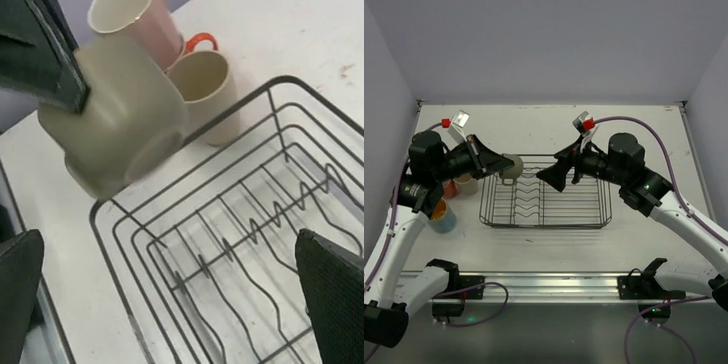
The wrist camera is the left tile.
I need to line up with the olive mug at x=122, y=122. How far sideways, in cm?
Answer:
2.0 cm left
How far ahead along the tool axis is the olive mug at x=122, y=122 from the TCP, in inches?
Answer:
2.4 in
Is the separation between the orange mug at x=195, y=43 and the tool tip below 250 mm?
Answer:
no
